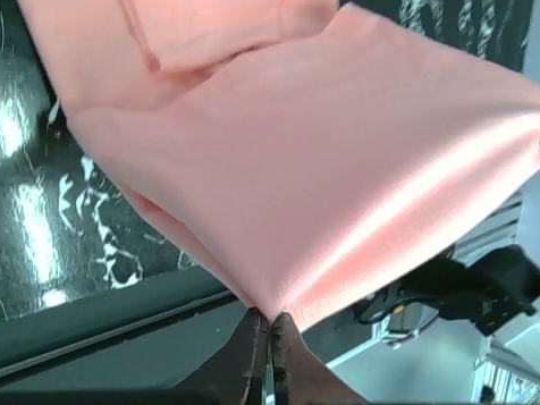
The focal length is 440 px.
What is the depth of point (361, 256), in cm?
17.1
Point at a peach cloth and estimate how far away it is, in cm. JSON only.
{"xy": [312, 145], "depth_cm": 21.5}
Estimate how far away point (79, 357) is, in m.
0.316
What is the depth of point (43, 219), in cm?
27.6
